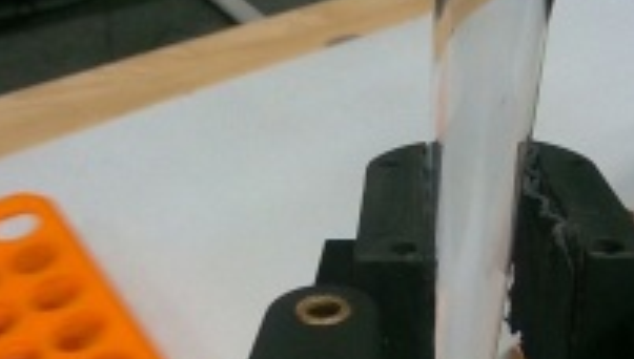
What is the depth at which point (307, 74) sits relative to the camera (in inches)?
18.98

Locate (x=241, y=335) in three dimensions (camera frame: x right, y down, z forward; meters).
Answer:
(-0.032, 0.069, 0.308)

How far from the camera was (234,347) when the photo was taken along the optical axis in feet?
0.996

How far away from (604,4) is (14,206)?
0.497 m

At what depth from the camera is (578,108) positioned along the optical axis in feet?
1.482

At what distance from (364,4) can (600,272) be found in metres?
0.569

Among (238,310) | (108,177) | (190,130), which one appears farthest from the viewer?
(190,130)

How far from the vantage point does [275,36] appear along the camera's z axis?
567mm

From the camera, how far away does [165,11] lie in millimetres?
1940

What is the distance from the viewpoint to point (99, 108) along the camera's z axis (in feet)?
1.583

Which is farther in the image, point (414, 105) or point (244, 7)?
point (244, 7)

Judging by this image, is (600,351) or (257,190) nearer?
(600,351)

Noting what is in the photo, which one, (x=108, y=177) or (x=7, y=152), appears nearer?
(x=108, y=177)

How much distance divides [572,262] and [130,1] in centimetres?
204.1

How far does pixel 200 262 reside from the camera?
0.343 metres

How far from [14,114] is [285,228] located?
22.2 centimetres

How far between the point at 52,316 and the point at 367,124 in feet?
0.766

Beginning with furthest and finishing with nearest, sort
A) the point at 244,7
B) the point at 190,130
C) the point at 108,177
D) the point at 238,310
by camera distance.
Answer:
the point at 244,7, the point at 190,130, the point at 108,177, the point at 238,310

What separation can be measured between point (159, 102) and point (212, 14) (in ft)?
4.922

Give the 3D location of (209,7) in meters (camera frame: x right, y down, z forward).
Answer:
(-0.289, -0.477, 1.957)

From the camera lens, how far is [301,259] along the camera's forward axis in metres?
0.344

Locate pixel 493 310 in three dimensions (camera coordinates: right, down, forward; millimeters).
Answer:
(25, 18, 93)

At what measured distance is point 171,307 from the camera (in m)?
0.322
